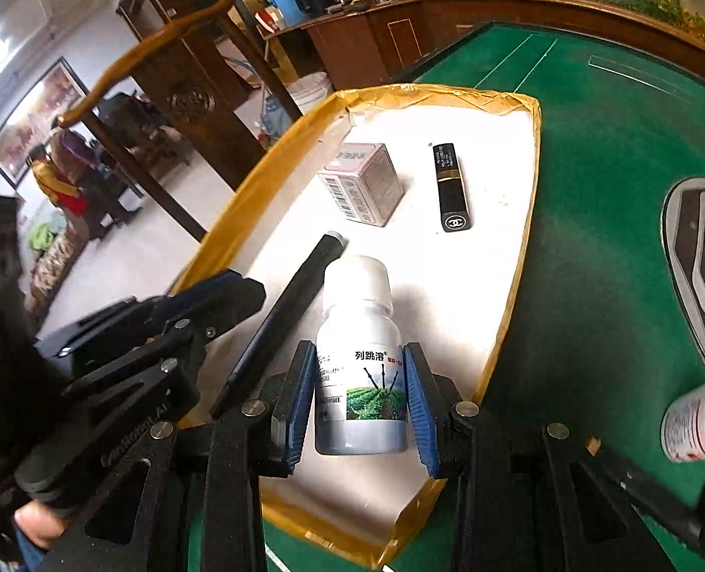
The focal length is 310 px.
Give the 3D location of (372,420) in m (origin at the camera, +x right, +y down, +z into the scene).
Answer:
(0.006, 0.040, 0.085)

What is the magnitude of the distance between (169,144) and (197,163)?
45.2cm

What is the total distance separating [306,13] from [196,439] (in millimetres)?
1692

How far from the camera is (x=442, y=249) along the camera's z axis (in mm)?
175

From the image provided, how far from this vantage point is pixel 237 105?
9.067 feet

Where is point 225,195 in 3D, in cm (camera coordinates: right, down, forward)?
(-84.8, -59.4, 188.3)

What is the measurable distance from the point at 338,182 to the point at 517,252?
0.112 m

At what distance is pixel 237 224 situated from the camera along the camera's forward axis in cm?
20.8

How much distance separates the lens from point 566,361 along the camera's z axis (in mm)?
121

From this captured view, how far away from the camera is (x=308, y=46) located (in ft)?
4.631

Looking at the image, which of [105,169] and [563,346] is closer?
[563,346]

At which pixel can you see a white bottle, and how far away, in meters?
[359,351], 0.094 meters

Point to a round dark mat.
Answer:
[704, 270]

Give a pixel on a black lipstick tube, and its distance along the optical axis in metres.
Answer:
(451, 187), 0.178 metres

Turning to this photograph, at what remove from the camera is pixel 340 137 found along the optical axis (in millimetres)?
259

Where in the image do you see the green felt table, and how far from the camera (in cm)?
[604,190], 15.3 cm

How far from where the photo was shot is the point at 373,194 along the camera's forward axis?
7.06 inches

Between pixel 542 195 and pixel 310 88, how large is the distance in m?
1.821

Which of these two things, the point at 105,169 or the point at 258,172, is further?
the point at 105,169

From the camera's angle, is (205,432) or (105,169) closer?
(205,432)

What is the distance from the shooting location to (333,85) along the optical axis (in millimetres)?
1530
